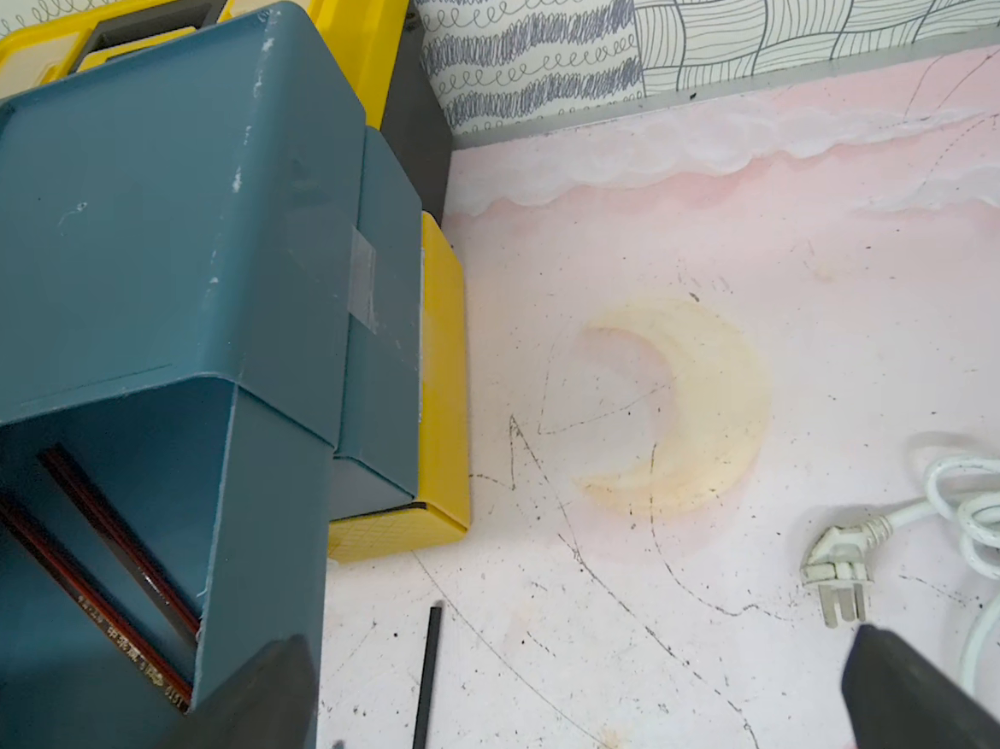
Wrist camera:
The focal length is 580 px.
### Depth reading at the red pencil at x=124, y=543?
9.5 inches.

